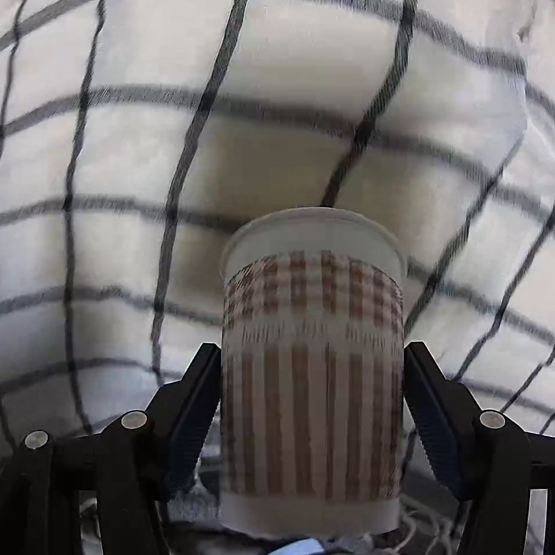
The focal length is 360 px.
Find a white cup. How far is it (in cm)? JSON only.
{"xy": [311, 408], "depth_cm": 8.3}
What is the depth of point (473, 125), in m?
0.118
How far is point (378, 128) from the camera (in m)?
0.122
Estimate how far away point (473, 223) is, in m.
0.137
